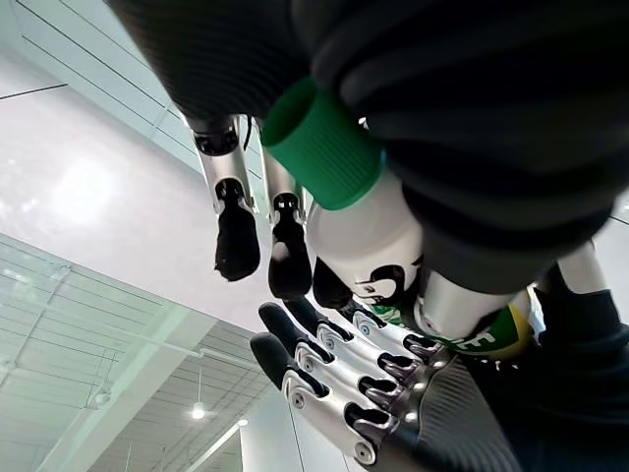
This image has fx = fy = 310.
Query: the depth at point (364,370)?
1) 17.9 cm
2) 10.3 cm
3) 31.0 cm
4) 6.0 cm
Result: 1)
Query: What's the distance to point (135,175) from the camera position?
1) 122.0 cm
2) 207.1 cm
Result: 1)
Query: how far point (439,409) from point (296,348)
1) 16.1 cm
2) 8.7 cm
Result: 2)
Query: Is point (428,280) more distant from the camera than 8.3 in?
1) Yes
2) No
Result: 2)
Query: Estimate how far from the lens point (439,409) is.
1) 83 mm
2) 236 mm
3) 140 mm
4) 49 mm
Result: 3)
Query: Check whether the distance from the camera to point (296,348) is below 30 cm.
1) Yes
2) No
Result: 1)
